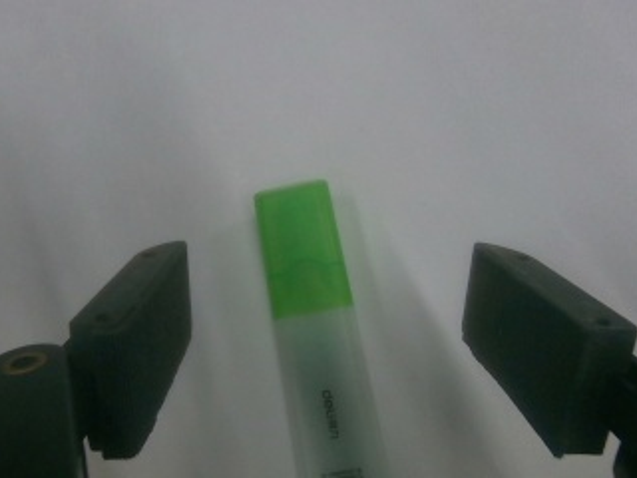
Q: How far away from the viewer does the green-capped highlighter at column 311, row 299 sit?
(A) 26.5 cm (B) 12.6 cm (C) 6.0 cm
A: (B) 12.6 cm
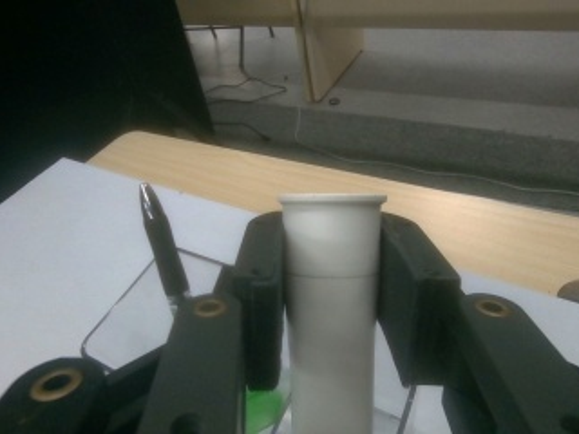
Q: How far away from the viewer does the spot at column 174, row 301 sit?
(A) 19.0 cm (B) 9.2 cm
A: (A) 19.0 cm
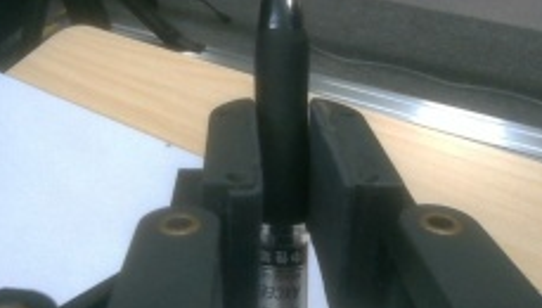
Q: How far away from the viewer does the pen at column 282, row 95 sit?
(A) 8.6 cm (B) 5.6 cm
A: (A) 8.6 cm
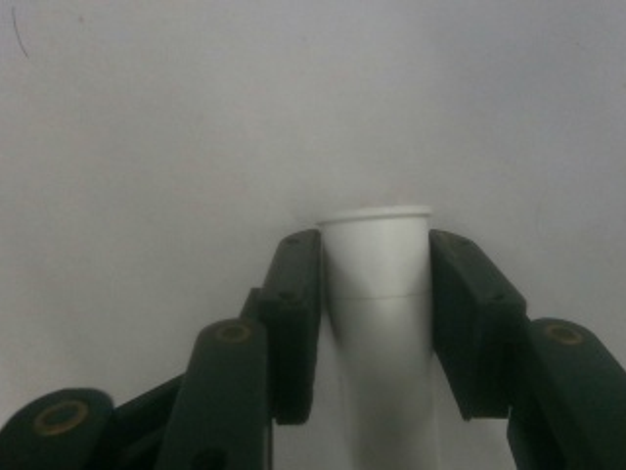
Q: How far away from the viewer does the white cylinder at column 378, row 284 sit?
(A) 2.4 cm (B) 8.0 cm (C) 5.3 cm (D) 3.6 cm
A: (B) 8.0 cm
